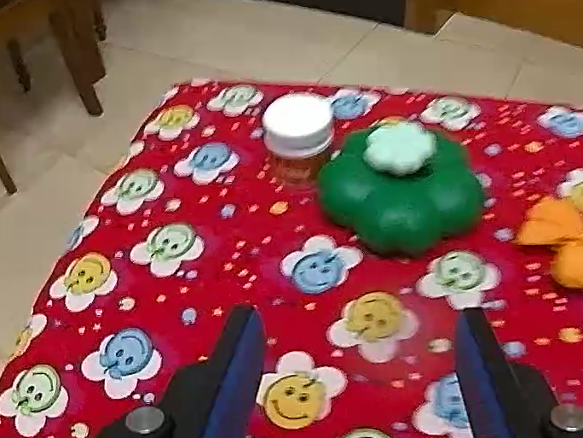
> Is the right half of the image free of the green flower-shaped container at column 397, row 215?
No
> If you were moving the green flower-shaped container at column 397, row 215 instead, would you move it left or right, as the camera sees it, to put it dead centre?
Left
